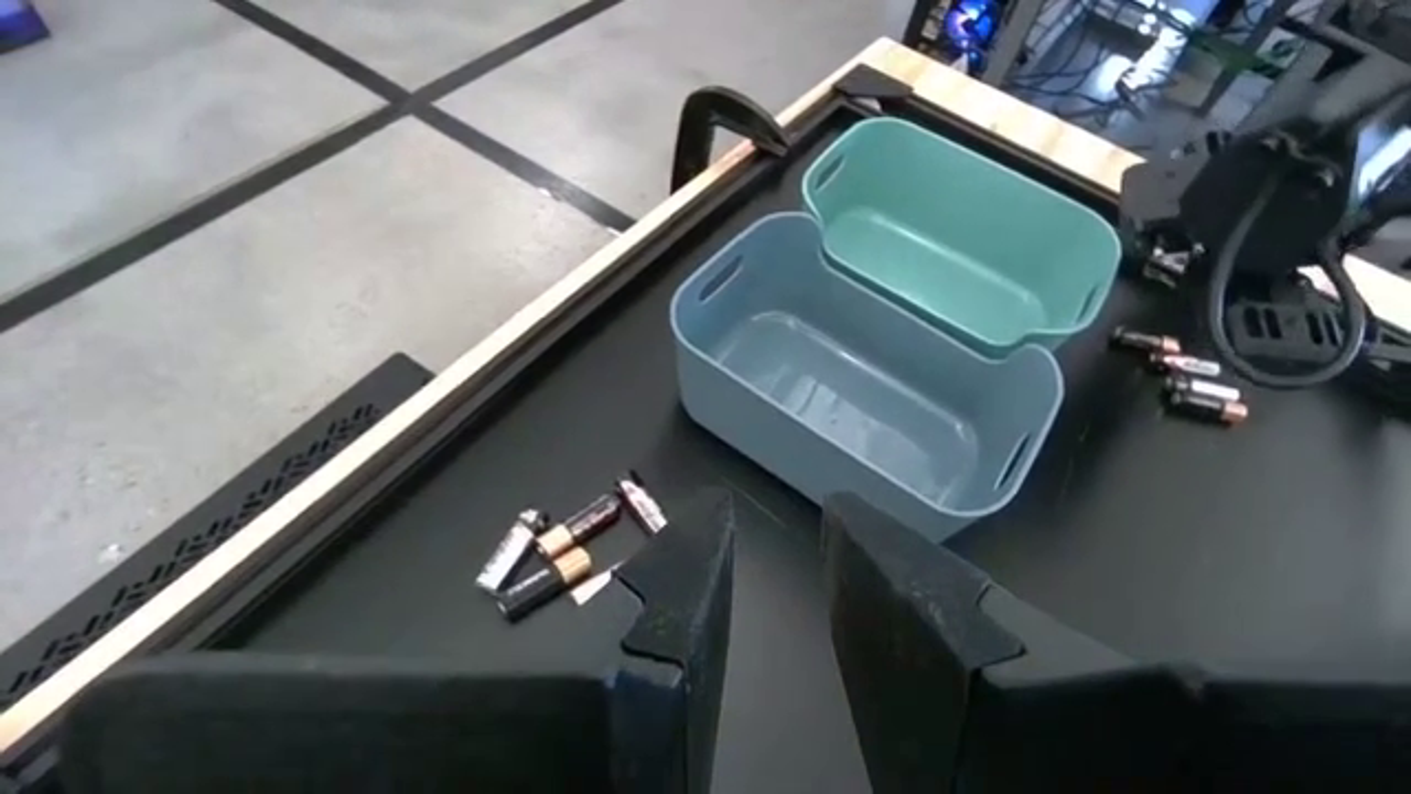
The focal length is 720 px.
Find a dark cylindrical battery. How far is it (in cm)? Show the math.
Position in the image: (565, 572)
Opposite edges: (503, 610), (589, 556)
Size in the image = √((589 - 503)² + (610 - 556)²) = 102 px
Actual size ≈ 4.9 cm
Depth = focal length · actual size / size in the image = 720 · 4.9 / 102 = 34.6 cm
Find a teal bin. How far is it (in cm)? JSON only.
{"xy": [982, 250], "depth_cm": 55.3}
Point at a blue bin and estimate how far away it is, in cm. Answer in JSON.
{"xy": [854, 400], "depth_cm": 47.0}
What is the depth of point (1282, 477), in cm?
49.0
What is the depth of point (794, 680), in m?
0.362
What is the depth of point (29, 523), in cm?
115.1
